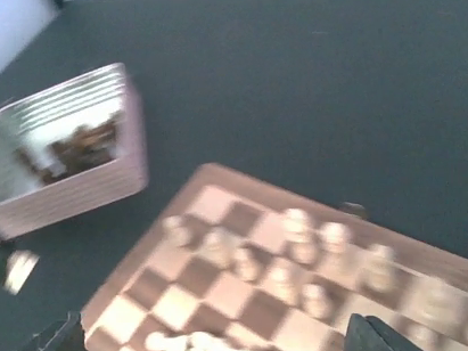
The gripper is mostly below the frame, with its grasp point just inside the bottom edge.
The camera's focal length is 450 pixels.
The side-to-side move that centers the gripper on the small pawn at 178,234 is three centimetres to the left.
The gripper's remaining advance to be level with the small pawn at 178,234 is twenty-four centimetres.
